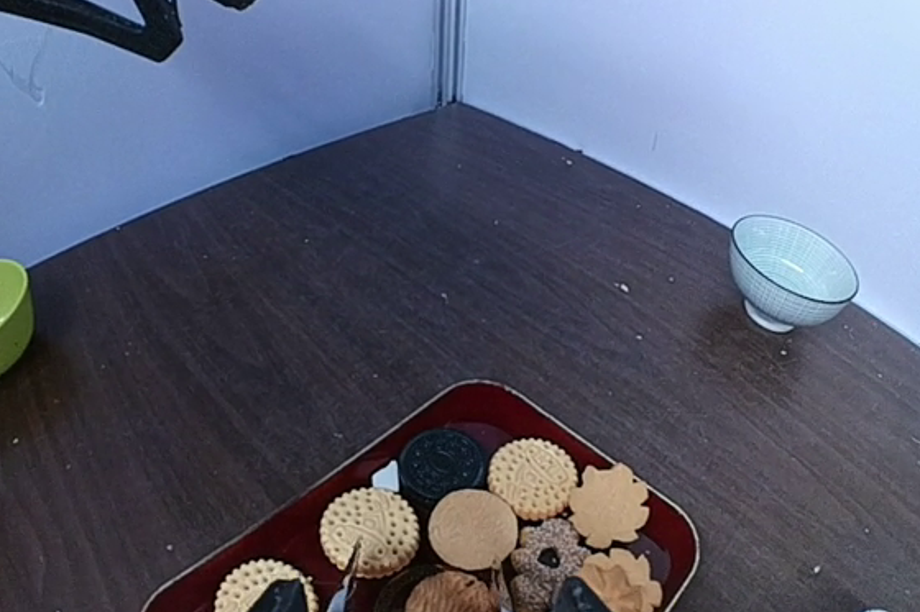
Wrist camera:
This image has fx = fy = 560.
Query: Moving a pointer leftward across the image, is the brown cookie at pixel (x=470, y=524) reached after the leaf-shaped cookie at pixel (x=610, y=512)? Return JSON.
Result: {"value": "yes"}
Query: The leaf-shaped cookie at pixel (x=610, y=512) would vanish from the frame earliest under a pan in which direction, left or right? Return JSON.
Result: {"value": "left"}
